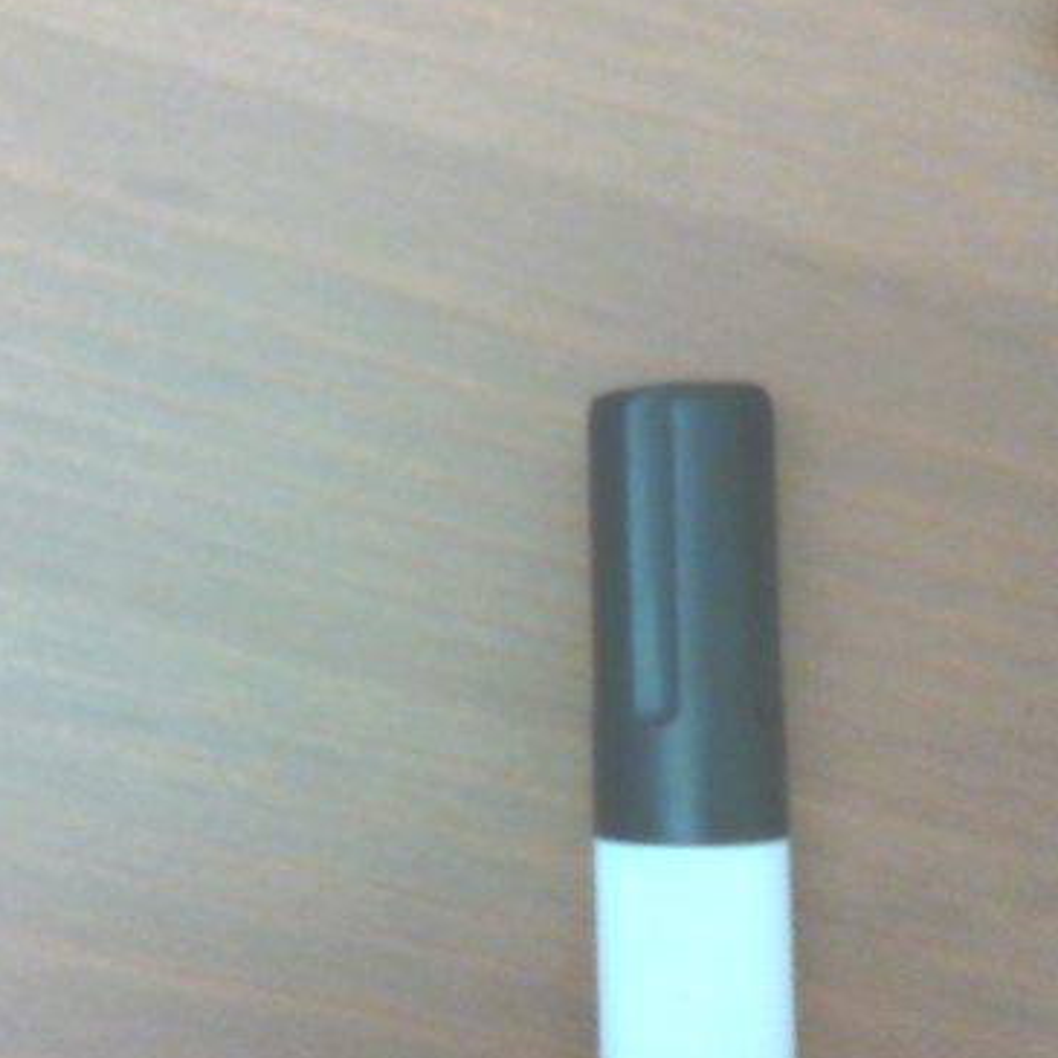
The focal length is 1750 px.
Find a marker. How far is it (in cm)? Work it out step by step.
Position in the image: (694, 920)
Opposite edges: (595, 849), (786, 845)
Apparent size = √((786 - 595)² + (849 - 845)²) = 191 px
Actual size ≈ 1.5 cm
Distance from the camera = focal length × actual size / apparent size = 1750 × 1.5 / 191 = 13.7 cm
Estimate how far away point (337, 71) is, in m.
0.149
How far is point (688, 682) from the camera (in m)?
0.136
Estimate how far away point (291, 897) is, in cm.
15.2
